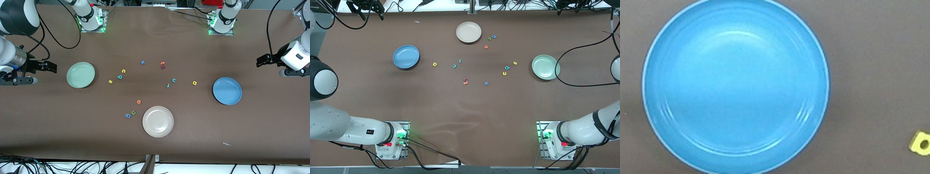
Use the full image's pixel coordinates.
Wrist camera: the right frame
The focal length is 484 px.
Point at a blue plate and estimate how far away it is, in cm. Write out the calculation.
Position in the image: (735, 85)
Endpoints: (641, 85), (829, 85)
Size in the image = 829 − 641 = 188 px
True size ≈ 19.8 cm
Distance = focal length × true size ÷ size in the image = 484 × 19.8 ÷ 188 = 51.0 cm
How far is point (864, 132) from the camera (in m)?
0.542
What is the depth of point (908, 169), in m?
0.550
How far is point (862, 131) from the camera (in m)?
0.542
